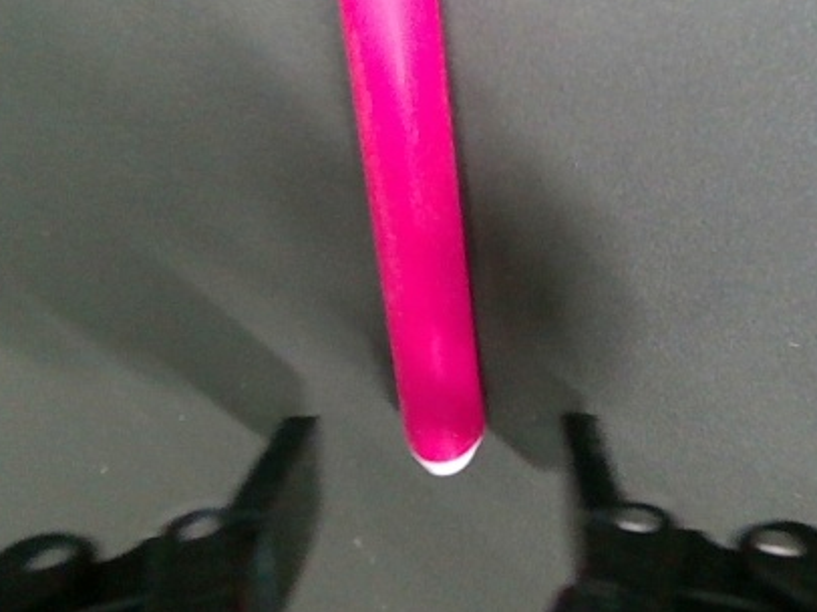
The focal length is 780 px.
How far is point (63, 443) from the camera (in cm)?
17.8
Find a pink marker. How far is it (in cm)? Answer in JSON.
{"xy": [403, 188], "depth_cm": 13.0}
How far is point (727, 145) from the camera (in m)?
0.132
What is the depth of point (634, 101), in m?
0.131
